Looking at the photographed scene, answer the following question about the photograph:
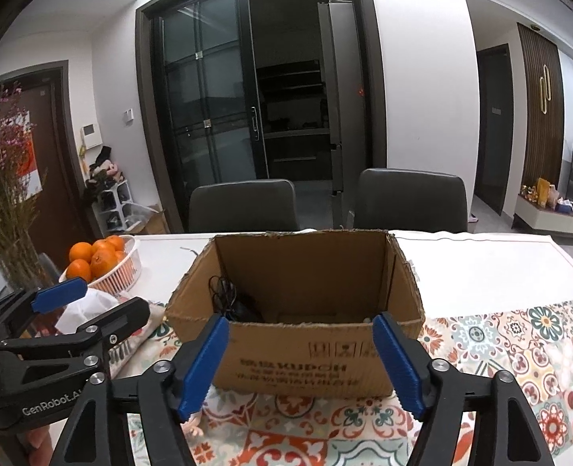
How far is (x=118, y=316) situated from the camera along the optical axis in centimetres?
10.8

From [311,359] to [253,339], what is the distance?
5.5cm

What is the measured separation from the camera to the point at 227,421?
22.7cm

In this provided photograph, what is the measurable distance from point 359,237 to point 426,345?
188mm

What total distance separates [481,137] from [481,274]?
333.7cm

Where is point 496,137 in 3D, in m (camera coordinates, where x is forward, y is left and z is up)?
(2.006, -2.524, 1.241)

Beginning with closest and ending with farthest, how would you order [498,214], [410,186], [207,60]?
[410,186]
[207,60]
[498,214]

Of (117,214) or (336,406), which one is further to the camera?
(117,214)

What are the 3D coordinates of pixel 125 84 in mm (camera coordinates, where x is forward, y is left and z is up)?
(1277, 1202, 1124)

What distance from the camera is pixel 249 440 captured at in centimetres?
20.2

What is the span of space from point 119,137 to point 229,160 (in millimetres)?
975

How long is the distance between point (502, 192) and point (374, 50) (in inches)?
92.79

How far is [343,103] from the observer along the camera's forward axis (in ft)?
4.442

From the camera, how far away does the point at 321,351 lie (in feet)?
0.610

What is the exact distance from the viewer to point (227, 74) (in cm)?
128.4

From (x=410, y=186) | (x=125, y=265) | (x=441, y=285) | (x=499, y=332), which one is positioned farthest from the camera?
(x=410, y=186)

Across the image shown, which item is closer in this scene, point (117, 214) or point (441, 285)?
point (441, 285)

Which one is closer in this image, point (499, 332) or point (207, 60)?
point (499, 332)

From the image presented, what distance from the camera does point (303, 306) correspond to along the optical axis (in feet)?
1.176

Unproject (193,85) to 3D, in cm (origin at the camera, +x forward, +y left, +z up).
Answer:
(134.8, 62.8, 99.5)

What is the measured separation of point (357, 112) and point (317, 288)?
136.9 centimetres

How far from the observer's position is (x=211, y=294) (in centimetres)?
29.8

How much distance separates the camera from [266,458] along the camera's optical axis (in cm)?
18.1
